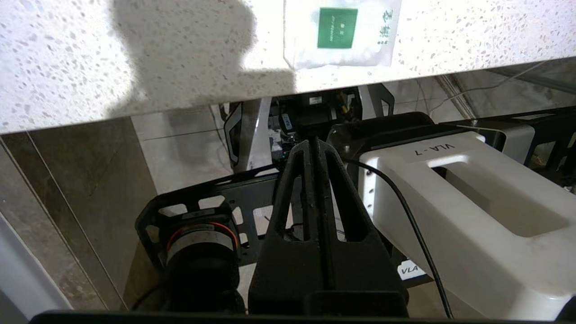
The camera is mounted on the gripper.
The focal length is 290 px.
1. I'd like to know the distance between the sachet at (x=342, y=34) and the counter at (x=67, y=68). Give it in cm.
My estimate is 20.6 cm.
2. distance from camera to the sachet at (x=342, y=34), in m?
Around 0.229 m.
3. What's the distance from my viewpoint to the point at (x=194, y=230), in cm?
Estimated at 36.2 cm.
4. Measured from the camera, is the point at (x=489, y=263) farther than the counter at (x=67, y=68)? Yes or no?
yes
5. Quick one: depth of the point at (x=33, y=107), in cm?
Its depth is about 21.7 cm.
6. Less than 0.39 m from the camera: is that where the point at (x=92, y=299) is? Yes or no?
no
